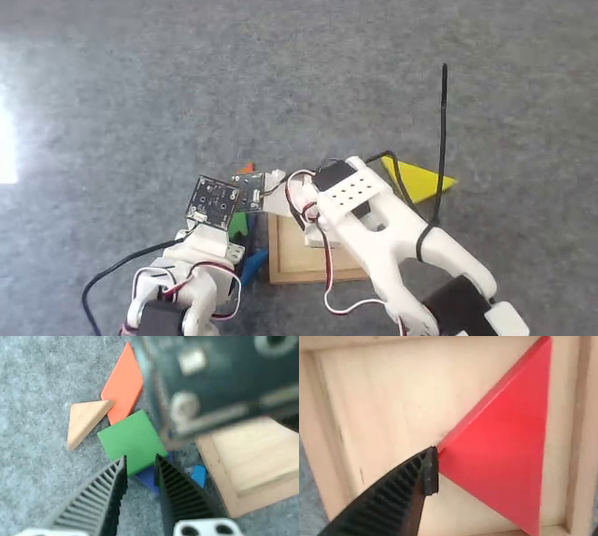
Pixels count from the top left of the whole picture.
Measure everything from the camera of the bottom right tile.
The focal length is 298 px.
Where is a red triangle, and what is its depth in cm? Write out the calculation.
Pixel: (506, 444)
Edge pixels: (451, 429), (545, 436)
Apparent size = sqrt((545 - 451)^2 + (436 - 429)^2) = 94 px
True size ≈ 3.8 cm
Distance = focal length * true size / apparent size = 298 * 3.8 / 94 = 12.0 cm
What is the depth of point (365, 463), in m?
0.13
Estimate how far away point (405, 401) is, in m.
0.12
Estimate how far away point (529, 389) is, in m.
0.11
